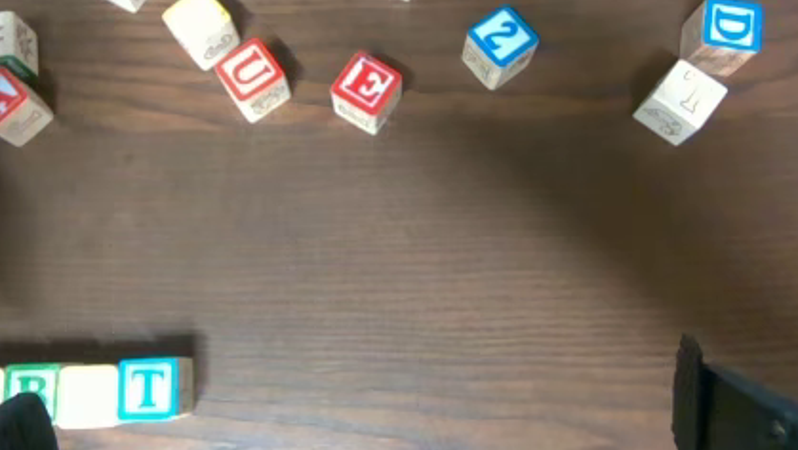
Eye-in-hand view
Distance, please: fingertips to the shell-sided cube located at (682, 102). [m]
0.312
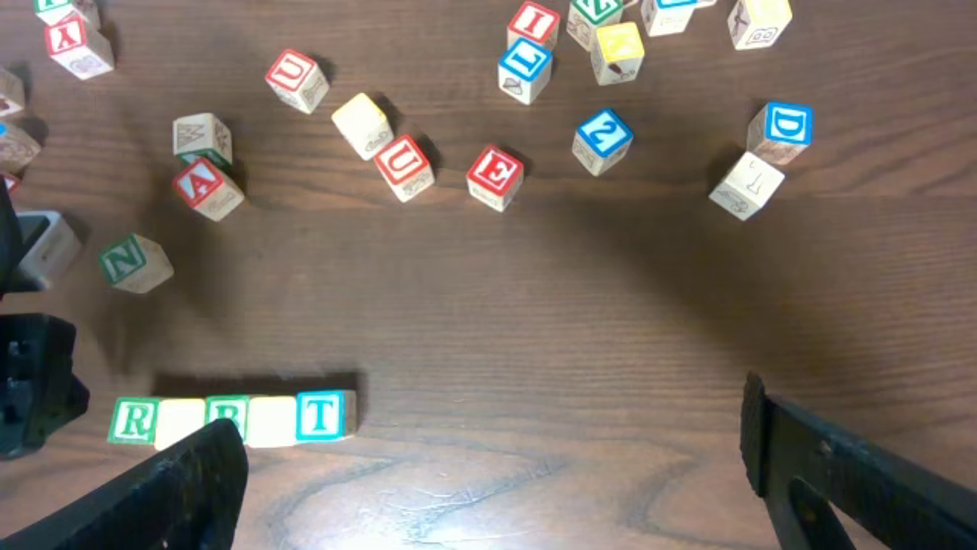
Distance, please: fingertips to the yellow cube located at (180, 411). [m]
0.296
